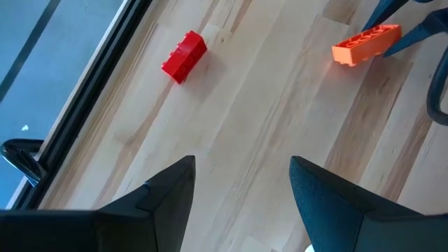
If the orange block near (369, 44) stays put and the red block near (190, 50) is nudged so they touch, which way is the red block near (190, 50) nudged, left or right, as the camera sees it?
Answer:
Right.
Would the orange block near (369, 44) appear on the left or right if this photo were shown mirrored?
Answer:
Left.
